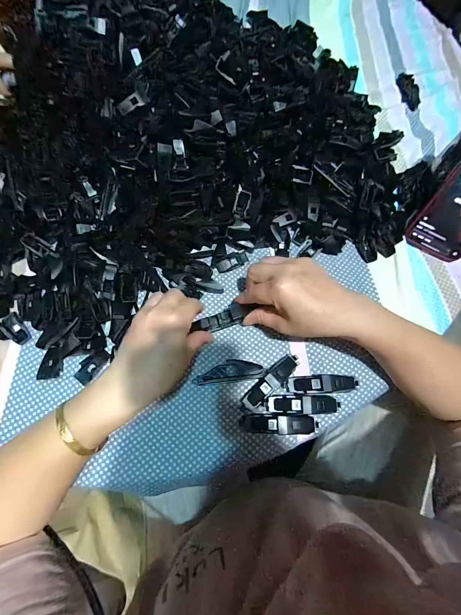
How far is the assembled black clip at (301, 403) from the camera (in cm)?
29.2
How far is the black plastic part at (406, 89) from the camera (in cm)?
46.3
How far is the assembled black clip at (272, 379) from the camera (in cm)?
30.3
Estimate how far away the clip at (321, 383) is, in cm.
30.4
